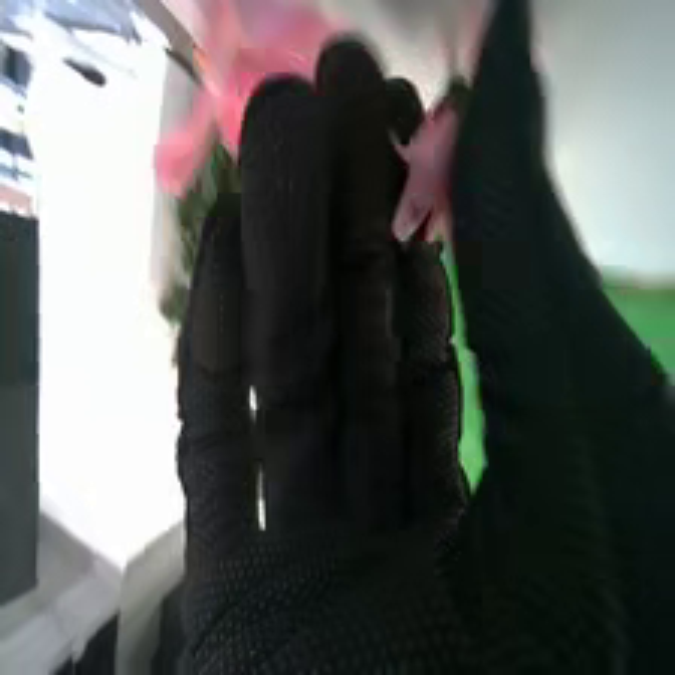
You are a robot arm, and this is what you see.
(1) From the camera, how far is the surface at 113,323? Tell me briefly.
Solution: That's 8.5 ft.
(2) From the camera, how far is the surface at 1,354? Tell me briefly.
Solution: That's 1.7 ft.
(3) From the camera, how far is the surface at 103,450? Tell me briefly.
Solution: That's 9.0 ft.
